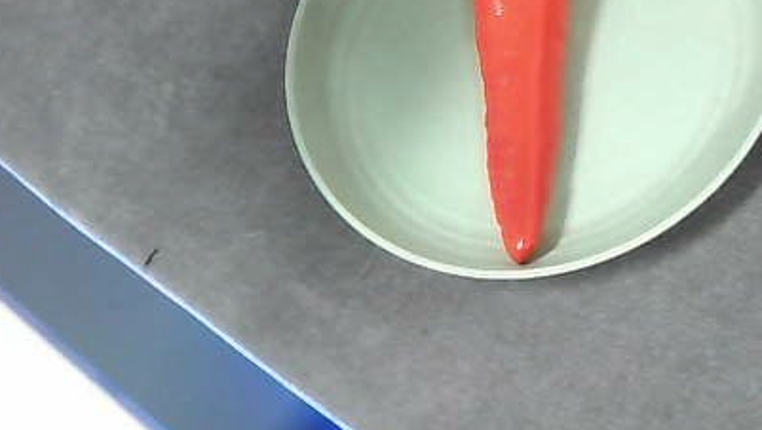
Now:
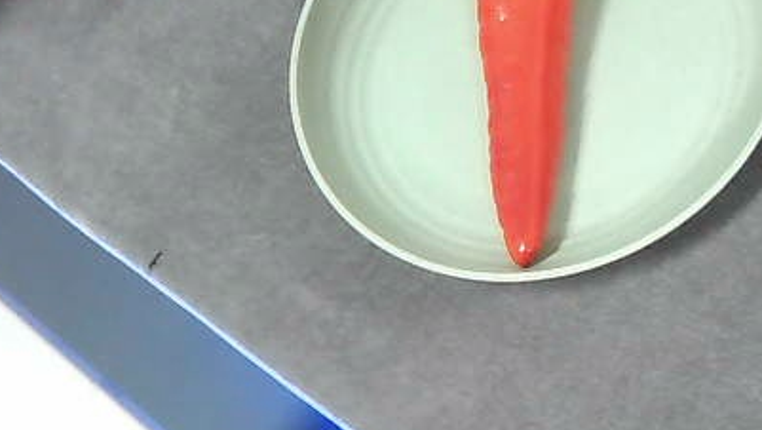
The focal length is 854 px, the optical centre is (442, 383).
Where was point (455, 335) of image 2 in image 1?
[453, 333]
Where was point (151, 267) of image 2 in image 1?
[147, 265]
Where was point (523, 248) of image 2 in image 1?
[521, 245]
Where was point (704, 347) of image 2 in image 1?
[702, 344]
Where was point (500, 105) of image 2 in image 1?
[498, 101]
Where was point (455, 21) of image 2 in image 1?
[452, 17]
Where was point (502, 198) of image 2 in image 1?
[500, 195]
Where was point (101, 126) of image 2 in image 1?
[97, 123]
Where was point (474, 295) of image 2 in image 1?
[472, 293]
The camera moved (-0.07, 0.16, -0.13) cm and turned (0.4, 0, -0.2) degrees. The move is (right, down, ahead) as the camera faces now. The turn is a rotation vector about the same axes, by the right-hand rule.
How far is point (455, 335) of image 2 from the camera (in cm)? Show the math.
Same point in image 1: (453, 333)
Lens distortion: small
With the camera's turn undone = (453, 333) rotated by (-0.4, 0, 0.2) degrees = (453, 339)
Parallax in y = 339 - 335 = 4 px, too small to triangulate
Estimated depth: about 34.5 cm
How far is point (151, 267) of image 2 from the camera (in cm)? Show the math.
Same point in image 1: (147, 265)
Lens distortion: small
With the camera's turn undone = (147, 265) rotated by (-0.4, 0, 0.2) degrees = (148, 270)
Parallax in x = 148 - 151 = -3 px, too small to triangulate
Estimated depth: about 38.5 cm
